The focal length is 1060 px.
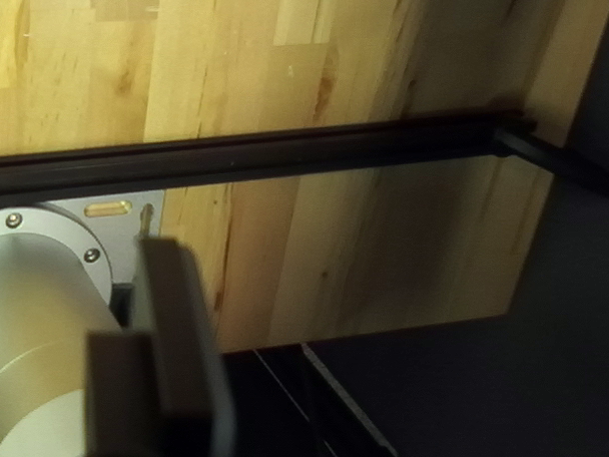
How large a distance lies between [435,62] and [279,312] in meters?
0.181

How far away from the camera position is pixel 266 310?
27.93 inches

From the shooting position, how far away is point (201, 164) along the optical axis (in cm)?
61.2

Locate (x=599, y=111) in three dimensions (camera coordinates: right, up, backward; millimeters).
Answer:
(179, 72, -745)

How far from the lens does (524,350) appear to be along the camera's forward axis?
81.0cm

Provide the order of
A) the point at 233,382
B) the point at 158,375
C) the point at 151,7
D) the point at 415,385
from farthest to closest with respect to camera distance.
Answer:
the point at 233,382 > the point at 415,385 > the point at 151,7 > the point at 158,375

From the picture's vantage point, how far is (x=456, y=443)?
2.837 ft

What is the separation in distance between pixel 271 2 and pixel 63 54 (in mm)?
118

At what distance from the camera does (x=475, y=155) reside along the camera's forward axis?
0.699 m

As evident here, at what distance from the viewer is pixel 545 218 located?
2.575 ft

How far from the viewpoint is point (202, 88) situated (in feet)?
1.978

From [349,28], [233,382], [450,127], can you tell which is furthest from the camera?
[233,382]

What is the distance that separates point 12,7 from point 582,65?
37.0 cm

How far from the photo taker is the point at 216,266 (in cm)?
67.1

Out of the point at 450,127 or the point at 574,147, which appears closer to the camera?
the point at 450,127

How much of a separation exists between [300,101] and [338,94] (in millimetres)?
24

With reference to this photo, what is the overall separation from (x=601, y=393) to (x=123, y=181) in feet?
1.174

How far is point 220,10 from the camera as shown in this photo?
585mm

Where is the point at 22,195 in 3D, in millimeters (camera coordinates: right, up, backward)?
(-152, 19, -568)

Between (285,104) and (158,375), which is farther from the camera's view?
(285,104)

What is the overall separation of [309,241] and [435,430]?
0.260m

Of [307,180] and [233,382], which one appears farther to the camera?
[233,382]

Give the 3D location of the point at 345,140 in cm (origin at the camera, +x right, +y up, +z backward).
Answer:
(2.1, 5.1, -65.8)
